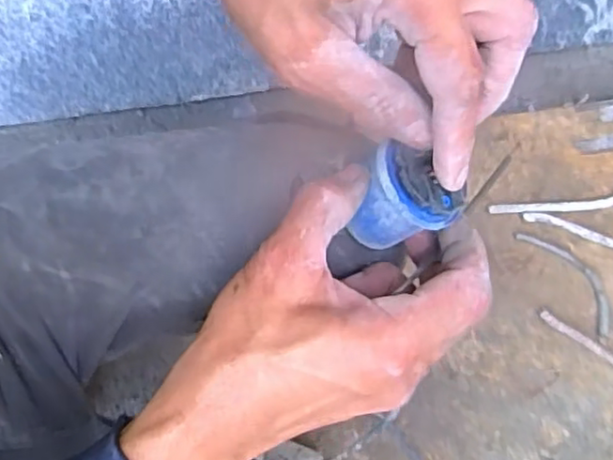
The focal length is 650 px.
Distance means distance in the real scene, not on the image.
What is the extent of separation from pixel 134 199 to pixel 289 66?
14.1 cm

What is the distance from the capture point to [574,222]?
2.701 ft

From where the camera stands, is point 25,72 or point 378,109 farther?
point 25,72

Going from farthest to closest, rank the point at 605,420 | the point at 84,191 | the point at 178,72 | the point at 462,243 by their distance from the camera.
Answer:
the point at 178,72 > the point at 605,420 > the point at 84,191 > the point at 462,243

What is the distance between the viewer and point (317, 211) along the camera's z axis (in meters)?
0.279

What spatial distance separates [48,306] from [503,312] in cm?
56.1

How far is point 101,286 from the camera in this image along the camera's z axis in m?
0.368

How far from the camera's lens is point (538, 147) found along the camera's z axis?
2.801 ft

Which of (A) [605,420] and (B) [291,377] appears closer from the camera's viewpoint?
(B) [291,377]

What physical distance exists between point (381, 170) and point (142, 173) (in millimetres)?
139

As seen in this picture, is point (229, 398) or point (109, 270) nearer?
point (229, 398)

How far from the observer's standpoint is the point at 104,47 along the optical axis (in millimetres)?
805

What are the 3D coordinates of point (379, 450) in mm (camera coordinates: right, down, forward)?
(81, 244, 721)

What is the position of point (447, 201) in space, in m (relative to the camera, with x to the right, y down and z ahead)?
(0.063, -0.013, 0.292)

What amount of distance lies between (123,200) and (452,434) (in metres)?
0.522

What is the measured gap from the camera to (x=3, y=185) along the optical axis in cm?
37.0

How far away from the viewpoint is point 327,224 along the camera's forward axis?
0.279m

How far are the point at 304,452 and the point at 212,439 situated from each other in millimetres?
449

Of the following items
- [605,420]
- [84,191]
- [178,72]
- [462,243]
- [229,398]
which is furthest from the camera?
[178,72]

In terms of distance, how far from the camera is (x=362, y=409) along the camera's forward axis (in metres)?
0.276

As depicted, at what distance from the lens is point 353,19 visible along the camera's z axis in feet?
0.792

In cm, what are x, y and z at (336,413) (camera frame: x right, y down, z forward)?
(1.3, 7.8, 27.4)

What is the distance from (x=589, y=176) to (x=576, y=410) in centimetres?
29.5
